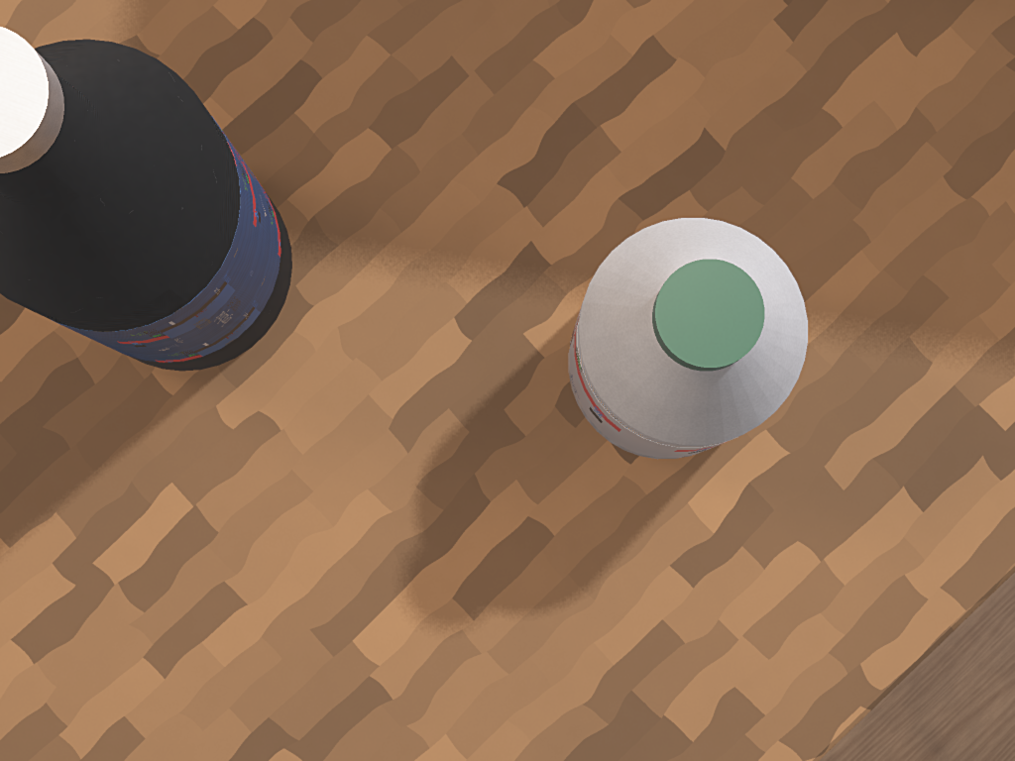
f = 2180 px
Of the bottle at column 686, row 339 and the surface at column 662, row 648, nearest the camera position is the bottle at column 686, row 339.
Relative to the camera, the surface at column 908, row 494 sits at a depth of 765 mm.
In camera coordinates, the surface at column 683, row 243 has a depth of 635 mm.
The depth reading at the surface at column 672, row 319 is 596 mm.
